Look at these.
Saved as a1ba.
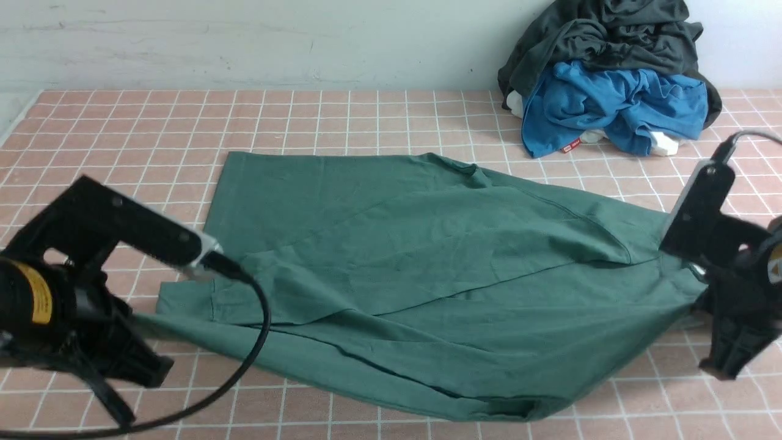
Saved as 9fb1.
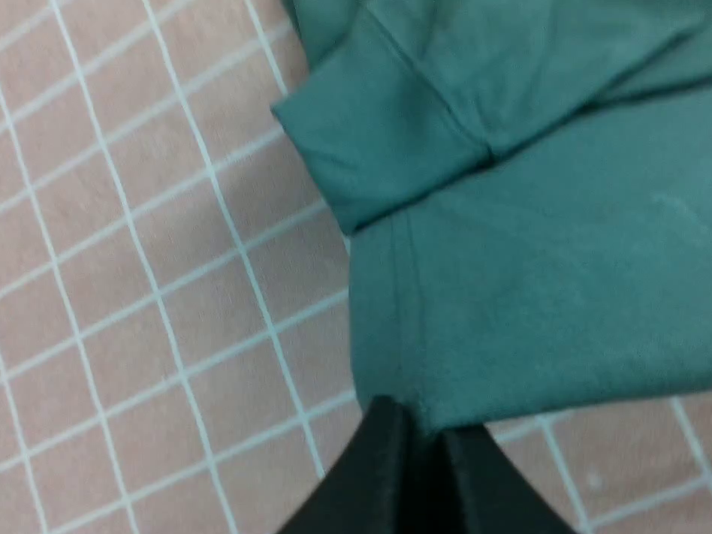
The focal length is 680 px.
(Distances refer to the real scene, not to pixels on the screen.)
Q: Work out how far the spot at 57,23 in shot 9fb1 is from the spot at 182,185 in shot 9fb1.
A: 11.4 centimetres
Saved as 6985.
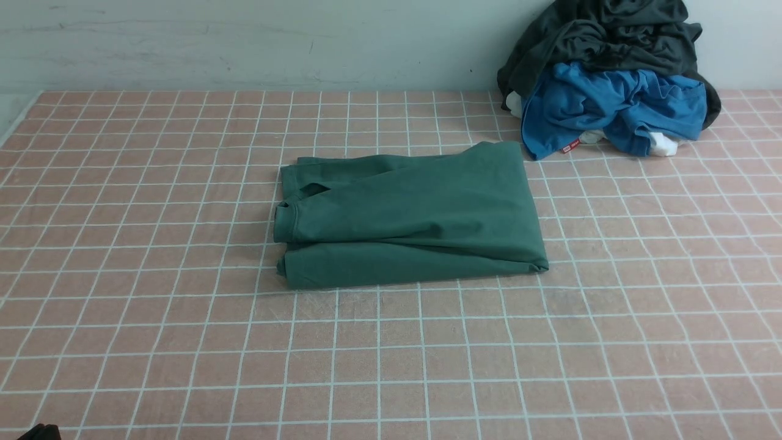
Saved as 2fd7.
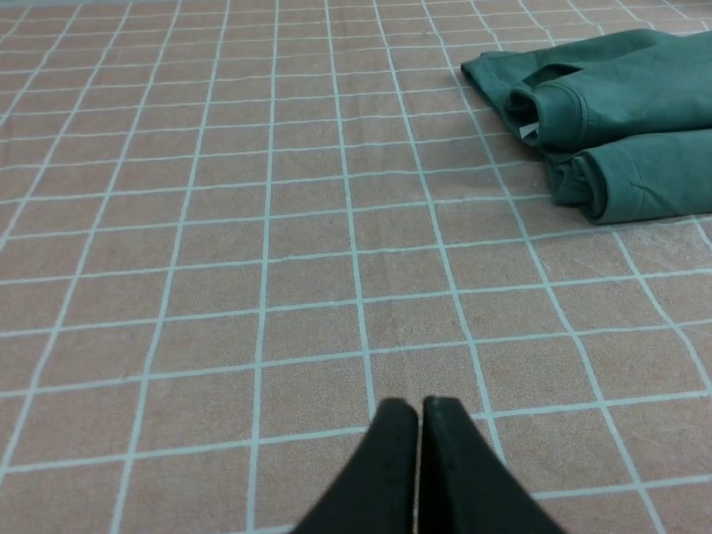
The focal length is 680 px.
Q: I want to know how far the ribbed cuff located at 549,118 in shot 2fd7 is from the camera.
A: 39.8 centimetres
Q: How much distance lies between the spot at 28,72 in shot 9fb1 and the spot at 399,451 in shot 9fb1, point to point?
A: 34.3 centimetres
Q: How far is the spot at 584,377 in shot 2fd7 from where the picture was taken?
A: 29.4 centimetres
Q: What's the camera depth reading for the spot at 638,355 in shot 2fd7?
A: 30.2 centimetres
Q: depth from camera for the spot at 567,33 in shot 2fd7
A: 59.6 centimetres
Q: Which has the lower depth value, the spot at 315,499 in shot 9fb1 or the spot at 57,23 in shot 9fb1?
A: the spot at 315,499 in shot 9fb1
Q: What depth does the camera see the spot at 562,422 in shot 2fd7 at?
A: 27.6 centimetres
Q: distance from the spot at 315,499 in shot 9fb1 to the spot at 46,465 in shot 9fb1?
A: 29.8 centimetres
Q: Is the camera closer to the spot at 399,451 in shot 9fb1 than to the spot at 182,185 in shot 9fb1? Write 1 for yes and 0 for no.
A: 1
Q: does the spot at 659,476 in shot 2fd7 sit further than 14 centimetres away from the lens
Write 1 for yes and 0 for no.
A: 1
